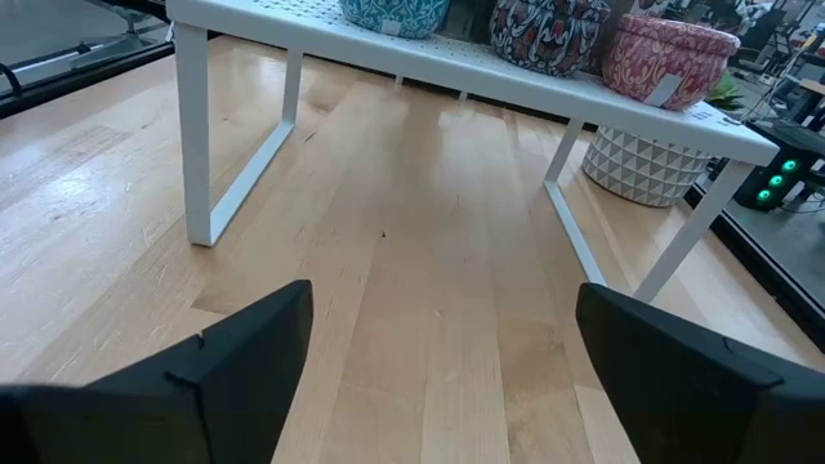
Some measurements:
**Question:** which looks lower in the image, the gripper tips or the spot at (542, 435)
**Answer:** The spot at (542, 435) is lower in the image.

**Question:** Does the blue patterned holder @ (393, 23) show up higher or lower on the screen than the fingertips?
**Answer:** In the image, the blue patterned holder @ (393, 23) appears higher than the fingertips.

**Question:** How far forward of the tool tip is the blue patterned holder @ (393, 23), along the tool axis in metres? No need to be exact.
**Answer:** Estimated 0.14 meters.

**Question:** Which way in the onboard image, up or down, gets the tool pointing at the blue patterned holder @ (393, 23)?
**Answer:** Up, in the camera frame.

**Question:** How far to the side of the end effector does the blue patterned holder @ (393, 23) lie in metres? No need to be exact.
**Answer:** Looks like 0.02 meters to the left.

